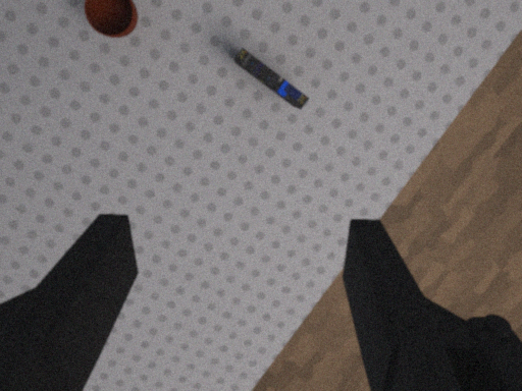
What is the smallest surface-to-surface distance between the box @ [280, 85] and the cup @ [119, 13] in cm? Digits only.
10.0

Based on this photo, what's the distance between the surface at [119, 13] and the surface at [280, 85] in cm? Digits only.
18.3

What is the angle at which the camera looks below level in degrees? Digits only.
73

